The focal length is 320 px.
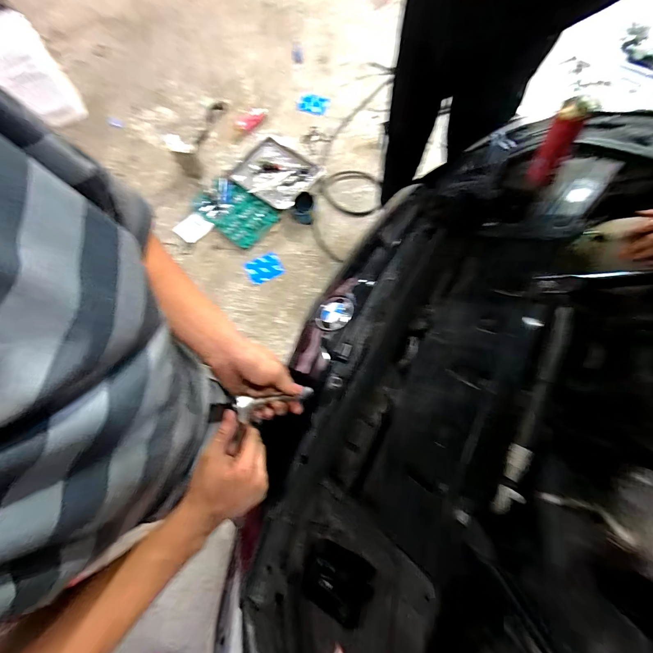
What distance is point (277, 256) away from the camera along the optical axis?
5.341 ft

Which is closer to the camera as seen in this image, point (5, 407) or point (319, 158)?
point (5, 407)

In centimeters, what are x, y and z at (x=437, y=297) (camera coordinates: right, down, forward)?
(24.3, -6.2, 70.0)

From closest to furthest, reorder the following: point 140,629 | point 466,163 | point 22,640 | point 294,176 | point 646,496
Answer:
point 22,640, point 646,496, point 466,163, point 140,629, point 294,176

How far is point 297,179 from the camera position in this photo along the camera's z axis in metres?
1.720

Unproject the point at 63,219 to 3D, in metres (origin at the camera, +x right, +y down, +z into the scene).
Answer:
(-0.184, -0.075, 0.225)

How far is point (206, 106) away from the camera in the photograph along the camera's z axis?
188.8 cm

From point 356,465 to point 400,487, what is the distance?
0.089 m

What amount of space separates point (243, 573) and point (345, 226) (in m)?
1.454

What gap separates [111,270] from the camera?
10.05 inches

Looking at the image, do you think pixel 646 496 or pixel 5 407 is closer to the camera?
pixel 5 407

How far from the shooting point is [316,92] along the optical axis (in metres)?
1.963

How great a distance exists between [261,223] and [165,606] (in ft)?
5.577

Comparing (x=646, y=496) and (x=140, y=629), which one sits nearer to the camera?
(x=646, y=496)

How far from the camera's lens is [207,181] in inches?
68.48

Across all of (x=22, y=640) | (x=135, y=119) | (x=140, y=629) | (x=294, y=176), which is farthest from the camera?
(x=135, y=119)

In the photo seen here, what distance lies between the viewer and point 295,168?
1.749 metres

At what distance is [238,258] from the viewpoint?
5.327ft

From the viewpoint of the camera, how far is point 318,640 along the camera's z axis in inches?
21.62

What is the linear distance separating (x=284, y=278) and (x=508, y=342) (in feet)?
3.772

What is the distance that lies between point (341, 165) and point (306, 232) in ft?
1.448

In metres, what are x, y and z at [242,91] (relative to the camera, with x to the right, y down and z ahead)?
(-0.504, -1.406, 1.919)

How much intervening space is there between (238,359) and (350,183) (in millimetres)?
1565
